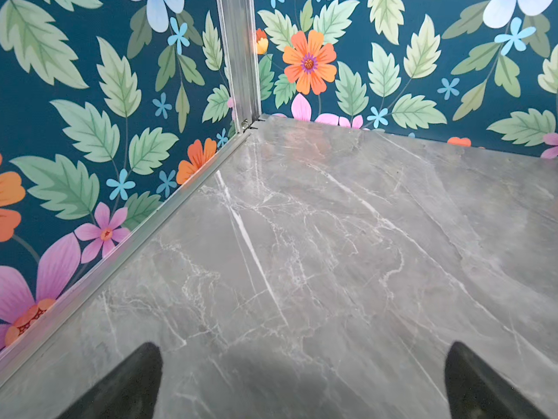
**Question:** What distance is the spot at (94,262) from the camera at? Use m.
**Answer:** Estimated at 0.319 meters.

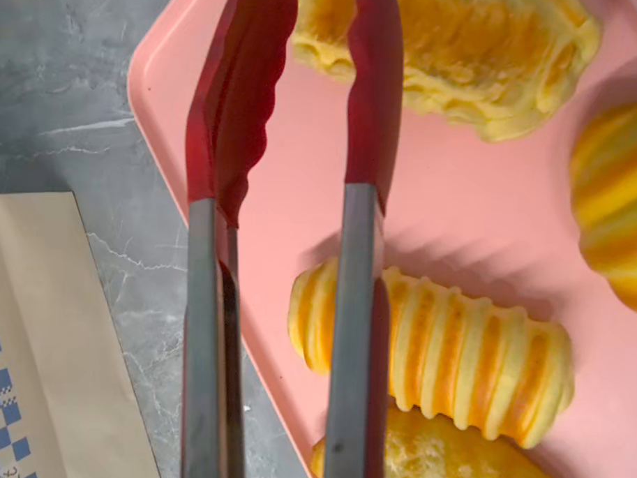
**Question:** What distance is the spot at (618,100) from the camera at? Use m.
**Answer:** Estimated at 0.223 meters.

